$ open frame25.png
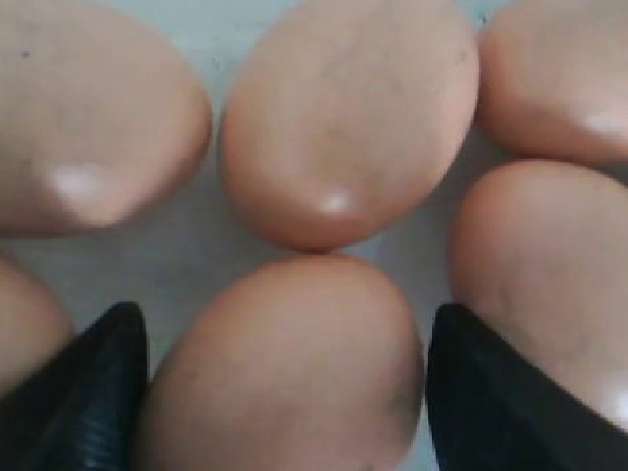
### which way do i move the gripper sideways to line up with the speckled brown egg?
right

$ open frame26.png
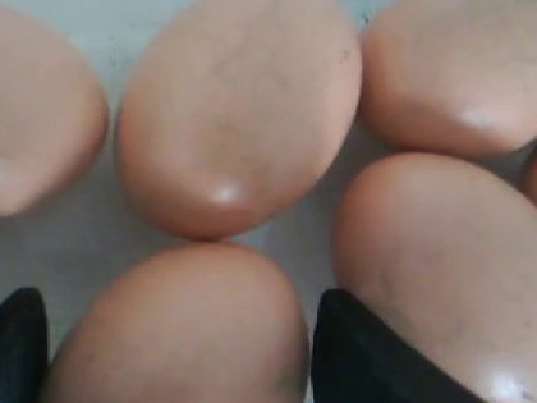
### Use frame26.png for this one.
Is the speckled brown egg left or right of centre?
right

